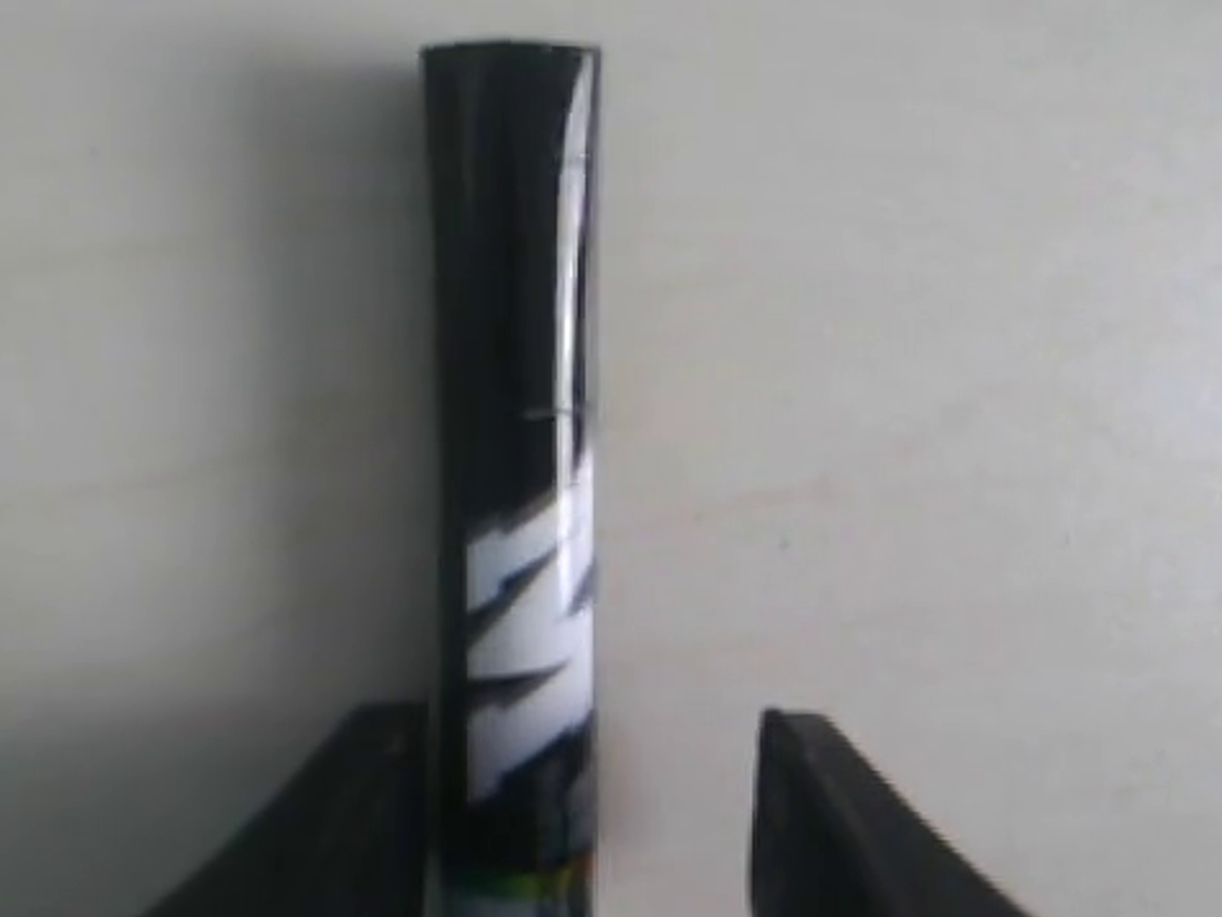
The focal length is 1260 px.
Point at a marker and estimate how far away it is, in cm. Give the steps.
Position in the image: (519, 422)
Edge pixels: (440, 590), (594, 590)
Size in pixels = 594 - 440 = 154 px
Real size ≈ 1.3 cm
Depth = focal length · real size / size in pixels = 1260 · 1.3 / 154 = 10.6 cm
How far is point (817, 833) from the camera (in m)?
0.095
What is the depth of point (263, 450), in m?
0.114
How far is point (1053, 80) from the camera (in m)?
0.129
